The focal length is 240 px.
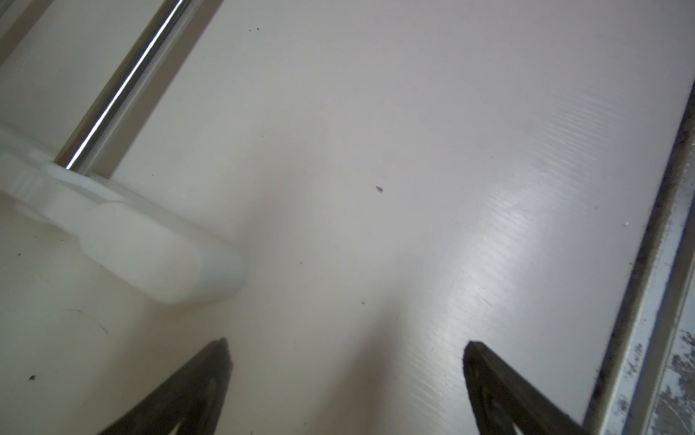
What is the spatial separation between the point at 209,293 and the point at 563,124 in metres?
0.246

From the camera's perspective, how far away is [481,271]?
0.148 metres

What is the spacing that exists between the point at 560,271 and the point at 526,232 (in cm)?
2.7

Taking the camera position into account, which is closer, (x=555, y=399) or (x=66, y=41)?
(x=555, y=399)

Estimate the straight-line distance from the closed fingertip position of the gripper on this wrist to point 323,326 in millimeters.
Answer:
56

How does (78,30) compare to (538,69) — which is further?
(78,30)

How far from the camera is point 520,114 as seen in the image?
6.63 inches

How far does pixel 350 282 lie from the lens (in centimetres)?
15.2

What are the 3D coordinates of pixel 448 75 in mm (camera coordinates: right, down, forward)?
(75, -98, 179)

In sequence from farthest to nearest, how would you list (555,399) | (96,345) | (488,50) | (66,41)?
(66,41)
(488,50)
(96,345)
(555,399)

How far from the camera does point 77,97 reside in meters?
0.201

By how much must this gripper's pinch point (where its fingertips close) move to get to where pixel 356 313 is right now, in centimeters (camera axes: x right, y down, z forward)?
(0.6, 0.5, 5.3)

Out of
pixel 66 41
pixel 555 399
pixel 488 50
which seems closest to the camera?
pixel 555 399

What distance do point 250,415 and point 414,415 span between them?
0.094 m

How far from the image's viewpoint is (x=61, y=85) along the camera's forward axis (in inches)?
8.07

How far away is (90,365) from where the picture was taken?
153mm

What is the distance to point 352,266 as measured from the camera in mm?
154

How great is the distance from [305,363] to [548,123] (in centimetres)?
21.6

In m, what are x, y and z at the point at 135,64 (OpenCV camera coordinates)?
(-0.143, -0.096, 0.163)

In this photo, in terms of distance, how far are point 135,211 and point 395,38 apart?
0.206 metres

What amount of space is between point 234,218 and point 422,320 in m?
0.137

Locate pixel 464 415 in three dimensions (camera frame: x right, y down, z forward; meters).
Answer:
(0.065, 0.102, 0.133)

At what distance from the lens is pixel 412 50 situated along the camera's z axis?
186 millimetres

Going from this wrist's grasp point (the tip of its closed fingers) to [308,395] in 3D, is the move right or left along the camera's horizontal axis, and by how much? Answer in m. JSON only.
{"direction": "left", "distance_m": 0.023}

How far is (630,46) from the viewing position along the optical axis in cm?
17.3

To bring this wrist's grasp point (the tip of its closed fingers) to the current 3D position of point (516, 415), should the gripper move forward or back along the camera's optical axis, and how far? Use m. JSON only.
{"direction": "back", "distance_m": 0.029}

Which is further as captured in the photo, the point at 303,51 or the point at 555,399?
the point at 303,51
